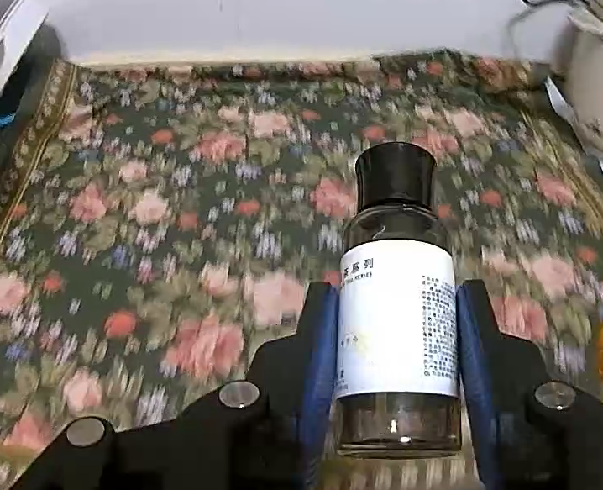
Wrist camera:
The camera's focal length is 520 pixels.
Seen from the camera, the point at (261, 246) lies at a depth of 479 mm.
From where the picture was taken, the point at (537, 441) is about 72 mm away.
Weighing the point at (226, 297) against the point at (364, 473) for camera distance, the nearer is the point at (364, 473).
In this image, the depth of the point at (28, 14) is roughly 493 mm.
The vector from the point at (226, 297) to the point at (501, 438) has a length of 377 mm.
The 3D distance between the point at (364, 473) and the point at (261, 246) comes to 228 mm.
